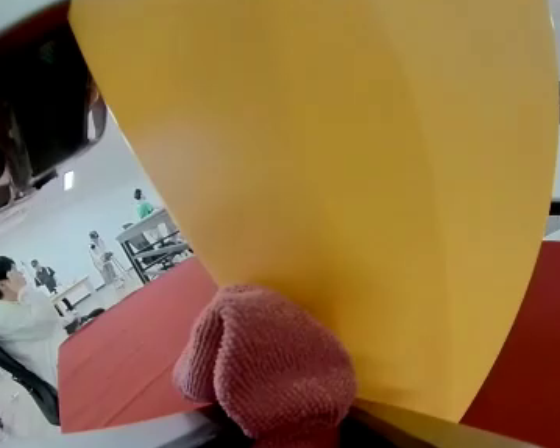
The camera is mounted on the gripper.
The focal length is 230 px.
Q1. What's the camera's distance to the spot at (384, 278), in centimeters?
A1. It's roughly 6.3 centimeters from the lens.

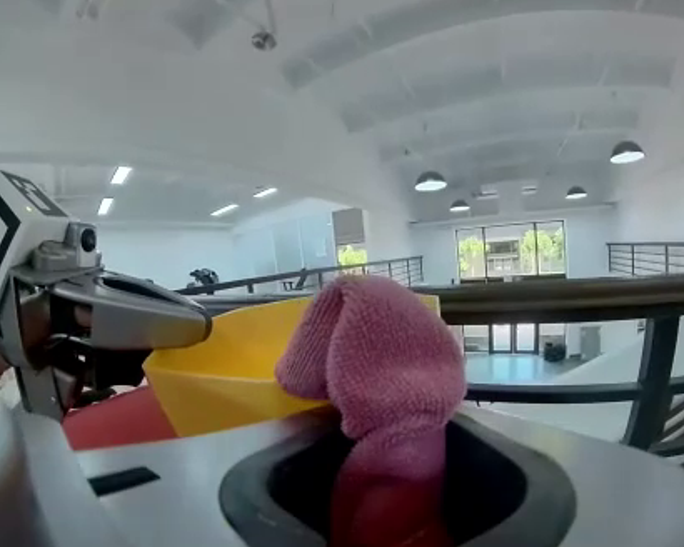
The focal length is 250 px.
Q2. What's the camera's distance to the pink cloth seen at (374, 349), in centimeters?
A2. It's roughly 7.9 centimeters from the lens.

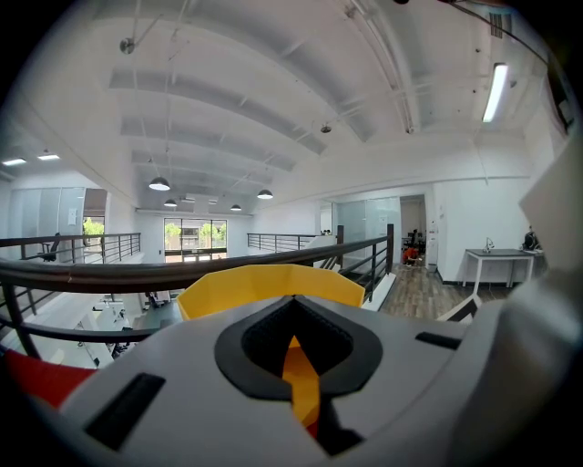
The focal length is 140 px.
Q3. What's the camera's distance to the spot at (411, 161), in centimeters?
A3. It's roughly 257.2 centimeters from the lens.

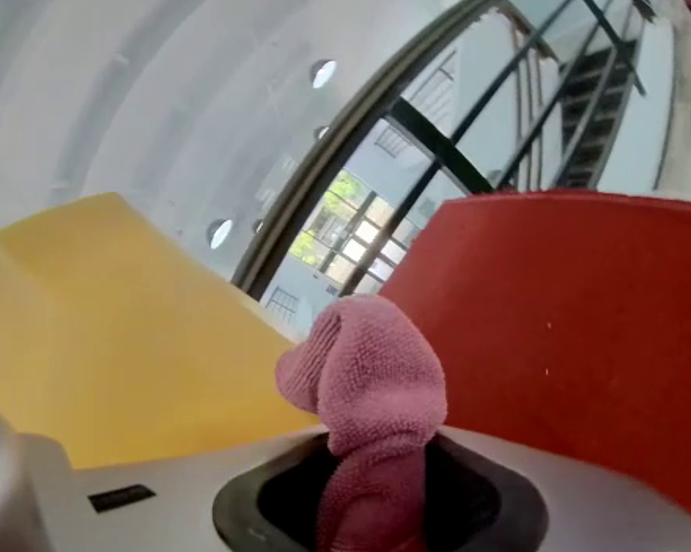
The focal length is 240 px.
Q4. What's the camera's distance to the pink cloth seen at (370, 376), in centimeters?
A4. It's roughly 7.0 centimeters from the lens.

